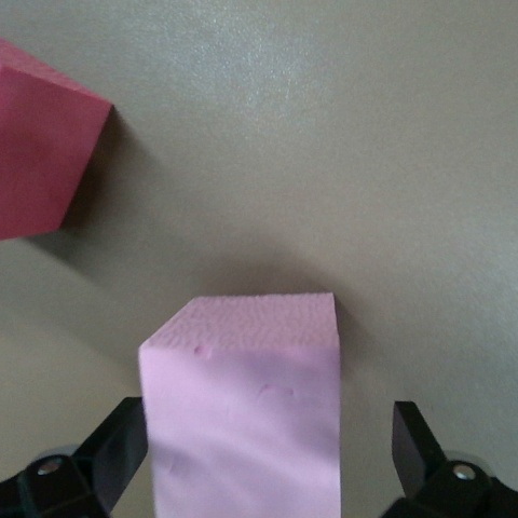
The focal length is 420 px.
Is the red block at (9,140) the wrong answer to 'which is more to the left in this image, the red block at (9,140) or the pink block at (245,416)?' No.
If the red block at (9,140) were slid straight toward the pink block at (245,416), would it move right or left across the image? Right.
